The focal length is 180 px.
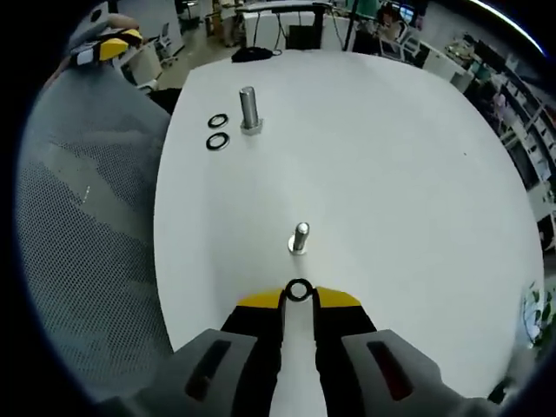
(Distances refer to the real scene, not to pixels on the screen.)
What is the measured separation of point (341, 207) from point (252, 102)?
0.172m

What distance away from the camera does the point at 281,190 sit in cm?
21.2

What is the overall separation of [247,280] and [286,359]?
0.094m

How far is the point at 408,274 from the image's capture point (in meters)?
0.177

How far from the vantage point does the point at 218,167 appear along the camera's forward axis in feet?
0.730

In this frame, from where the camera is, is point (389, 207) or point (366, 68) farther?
point (366, 68)

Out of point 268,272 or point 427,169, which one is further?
point 427,169

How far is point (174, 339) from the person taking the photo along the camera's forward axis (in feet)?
0.439

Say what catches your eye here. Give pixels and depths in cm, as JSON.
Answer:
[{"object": "centre-frame stud", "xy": [299, 236], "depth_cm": 13.6}, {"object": "washer", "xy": [297, 290], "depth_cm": 16.7}]

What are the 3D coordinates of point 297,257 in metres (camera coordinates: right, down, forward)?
(0.006, 0.049, 0.182)

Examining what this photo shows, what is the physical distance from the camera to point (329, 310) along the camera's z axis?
8.0cm

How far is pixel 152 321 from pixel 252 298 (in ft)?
0.575

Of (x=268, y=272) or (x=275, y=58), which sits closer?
(x=268, y=272)

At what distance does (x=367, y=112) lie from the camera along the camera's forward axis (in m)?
0.287

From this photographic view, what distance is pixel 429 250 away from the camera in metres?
0.188

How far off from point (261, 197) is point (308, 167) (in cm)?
7.2

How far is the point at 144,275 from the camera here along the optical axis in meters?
0.163

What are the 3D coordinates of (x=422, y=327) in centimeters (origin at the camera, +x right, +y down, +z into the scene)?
(16.2, 14.7, 14.8)
